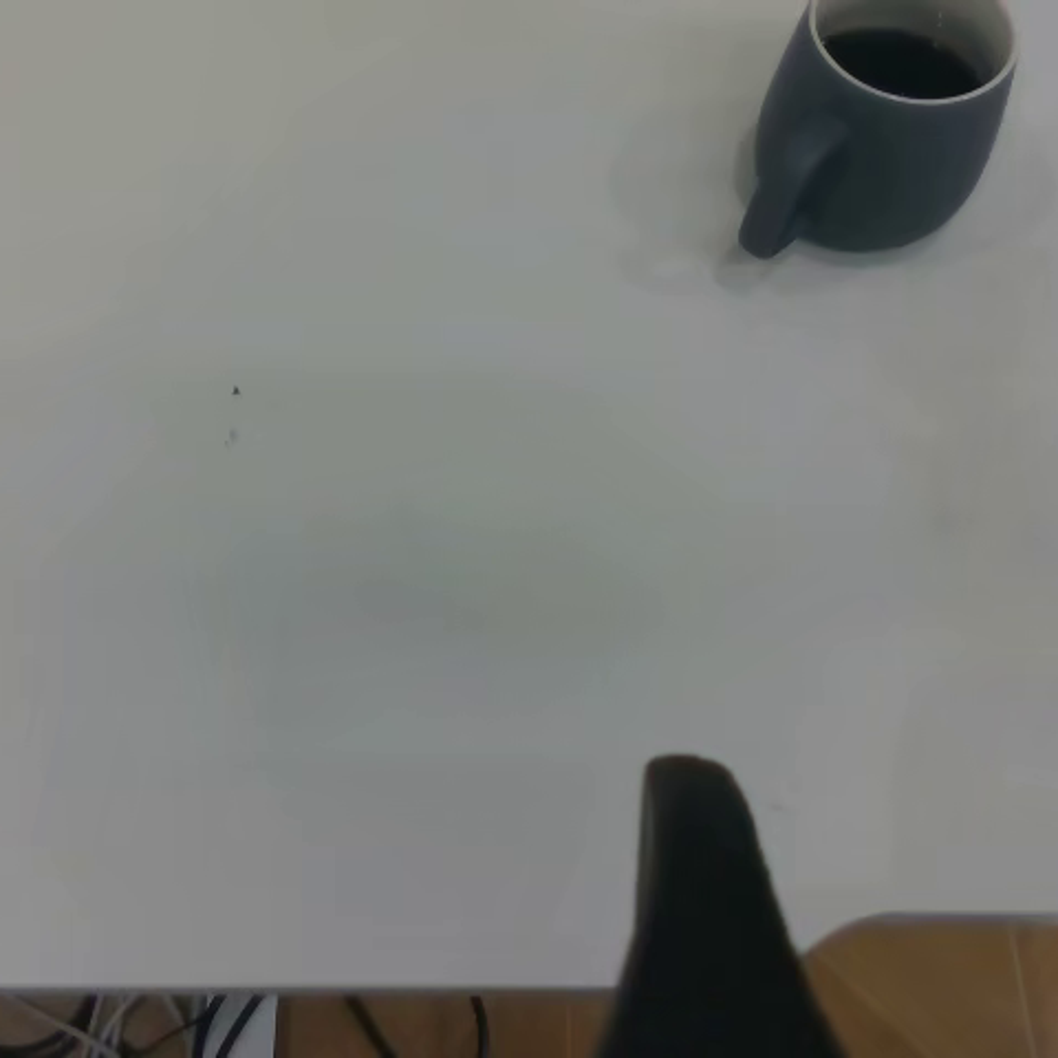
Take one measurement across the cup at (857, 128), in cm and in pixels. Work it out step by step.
Real span ≈ 9.2 cm
Opposite edges: (757, 128), (999, 128)
Span in pixels = 999 - 757 = 242 px
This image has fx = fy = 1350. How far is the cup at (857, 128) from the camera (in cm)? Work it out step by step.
Distance = focal length · real span / span in pixels = 1350 · 9.2 / 242 = 51.3 cm
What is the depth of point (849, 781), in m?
0.48
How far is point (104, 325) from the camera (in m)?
0.57
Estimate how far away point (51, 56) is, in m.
0.64
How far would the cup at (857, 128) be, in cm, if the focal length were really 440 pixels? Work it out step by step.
Distance = focal length · real span / span in pixels = 440 · 9.2 / 242 = 16.7 cm
